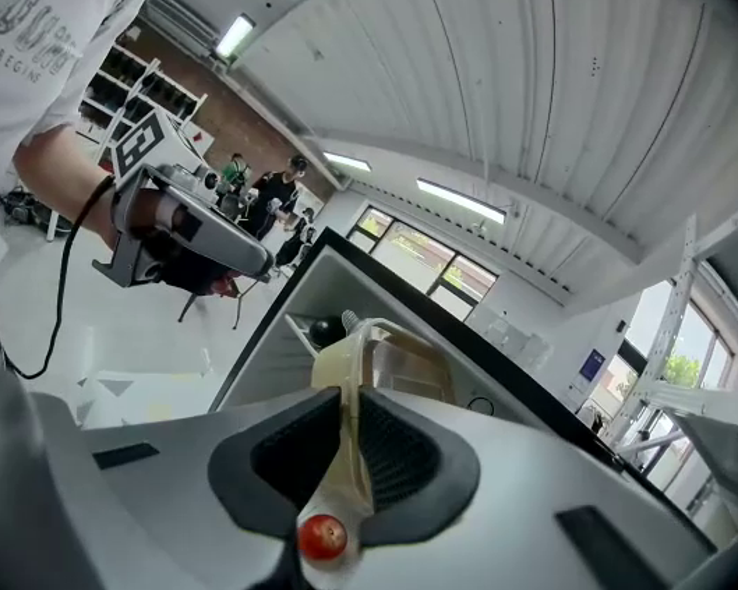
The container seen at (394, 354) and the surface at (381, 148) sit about 3.13 metres from each other.
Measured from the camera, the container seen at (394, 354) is 0.14 metres away.
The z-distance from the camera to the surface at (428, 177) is 2.84 metres.
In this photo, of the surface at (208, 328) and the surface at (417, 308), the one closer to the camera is the surface at (417, 308).
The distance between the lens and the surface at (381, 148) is 2.51 metres.
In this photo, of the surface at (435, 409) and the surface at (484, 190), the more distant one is the surface at (484, 190).
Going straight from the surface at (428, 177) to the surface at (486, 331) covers 2.48 metres.
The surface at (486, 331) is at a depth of 3.06 metres.
